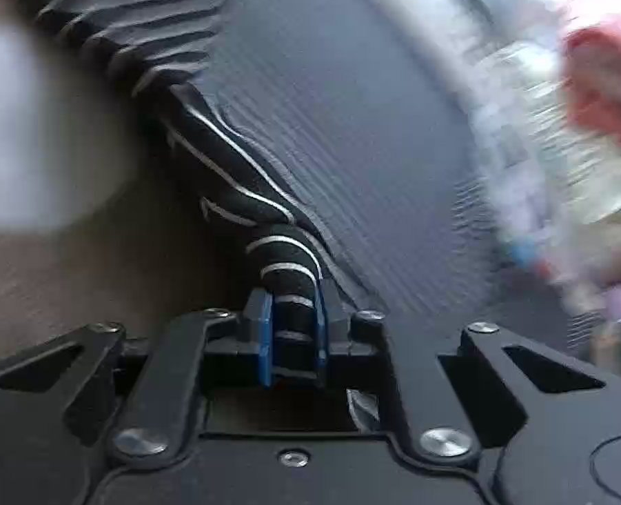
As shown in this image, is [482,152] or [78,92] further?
[482,152]

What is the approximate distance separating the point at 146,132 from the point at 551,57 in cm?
111.6

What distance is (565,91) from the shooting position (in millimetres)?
937

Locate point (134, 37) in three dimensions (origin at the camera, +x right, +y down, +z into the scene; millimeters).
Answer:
(-61, -73, 160)

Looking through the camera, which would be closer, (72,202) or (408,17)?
(72,202)

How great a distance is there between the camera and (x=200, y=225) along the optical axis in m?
0.170

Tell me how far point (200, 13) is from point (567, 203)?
0.815 metres

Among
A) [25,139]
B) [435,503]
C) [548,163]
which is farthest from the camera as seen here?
[548,163]

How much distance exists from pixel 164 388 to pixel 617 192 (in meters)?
0.941

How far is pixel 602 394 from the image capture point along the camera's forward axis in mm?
69

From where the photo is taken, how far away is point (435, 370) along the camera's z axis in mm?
84

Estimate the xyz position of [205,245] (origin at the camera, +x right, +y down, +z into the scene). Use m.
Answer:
(-0.035, -0.002, 0.168)

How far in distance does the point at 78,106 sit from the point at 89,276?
55 mm

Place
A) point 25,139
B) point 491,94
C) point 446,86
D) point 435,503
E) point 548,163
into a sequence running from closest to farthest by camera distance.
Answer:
point 435,503 < point 25,139 < point 446,86 < point 491,94 < point 548,163

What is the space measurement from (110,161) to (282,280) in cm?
6.5

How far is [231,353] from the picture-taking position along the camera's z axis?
0.098m

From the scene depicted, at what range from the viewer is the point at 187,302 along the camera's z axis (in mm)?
155

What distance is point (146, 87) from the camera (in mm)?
160

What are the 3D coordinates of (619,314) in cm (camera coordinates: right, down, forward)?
(52.1, 12.3, 75.4)

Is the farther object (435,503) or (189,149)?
(189,149)

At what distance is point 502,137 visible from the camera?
2.062ft

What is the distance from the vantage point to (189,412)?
2.81 inches
